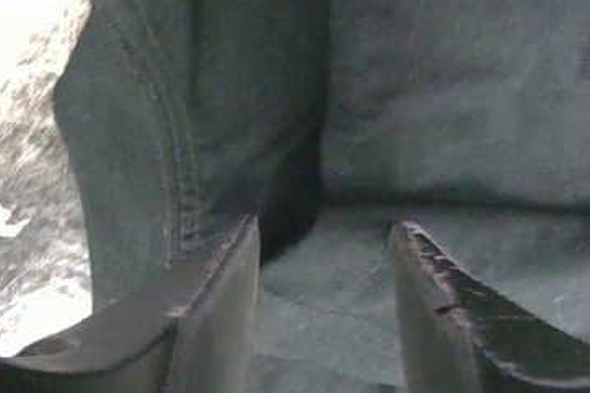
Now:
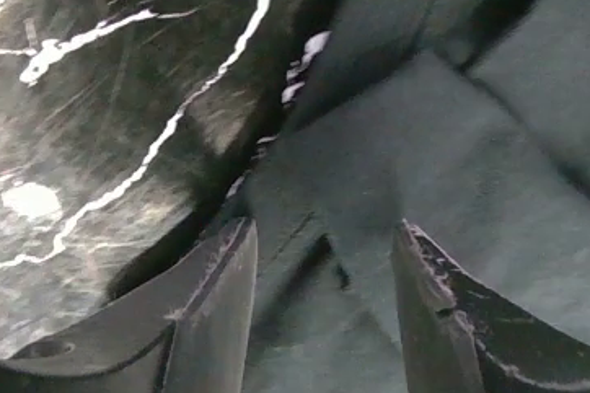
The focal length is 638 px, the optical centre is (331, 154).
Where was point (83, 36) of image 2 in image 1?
out of view
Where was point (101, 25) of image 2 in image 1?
out of view
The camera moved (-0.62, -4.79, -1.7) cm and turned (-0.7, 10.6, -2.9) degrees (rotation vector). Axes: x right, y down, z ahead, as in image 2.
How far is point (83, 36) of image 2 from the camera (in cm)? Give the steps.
Same point in image 1: out of view, so can't triangulate
Depth ≈ 12.1 cm
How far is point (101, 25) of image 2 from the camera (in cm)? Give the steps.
Same point in image 1: out of view, so can't triangulate
Depth ≈ 12.1 cm
